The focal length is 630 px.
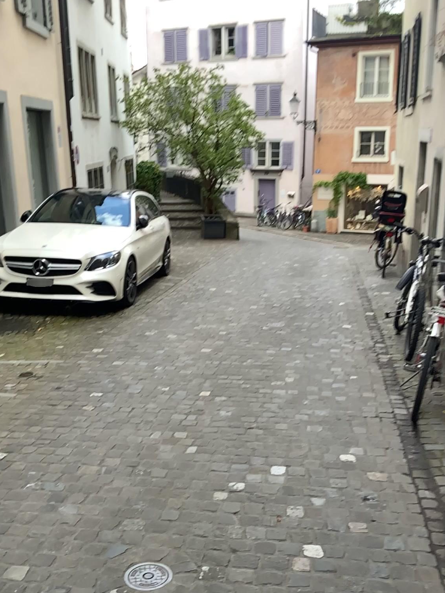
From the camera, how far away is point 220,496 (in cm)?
309

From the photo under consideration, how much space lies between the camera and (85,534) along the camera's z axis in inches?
108

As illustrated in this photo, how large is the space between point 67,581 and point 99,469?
972 mm

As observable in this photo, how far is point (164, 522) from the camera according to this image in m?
2.84

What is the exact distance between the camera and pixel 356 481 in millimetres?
3228

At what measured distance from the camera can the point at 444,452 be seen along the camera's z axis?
3.51 meters

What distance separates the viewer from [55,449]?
11.9 feet

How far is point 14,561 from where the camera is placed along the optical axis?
254 cm

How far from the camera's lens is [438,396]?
170 inches

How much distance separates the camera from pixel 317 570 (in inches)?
98.1

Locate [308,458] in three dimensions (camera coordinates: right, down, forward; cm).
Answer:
(49, 92, 352)

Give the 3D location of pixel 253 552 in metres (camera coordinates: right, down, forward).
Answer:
(0.13, 1.08, 2.62)

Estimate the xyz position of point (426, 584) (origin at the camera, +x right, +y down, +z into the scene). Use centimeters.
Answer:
(79, 111, 239)

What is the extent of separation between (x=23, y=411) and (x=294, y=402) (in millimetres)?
1866
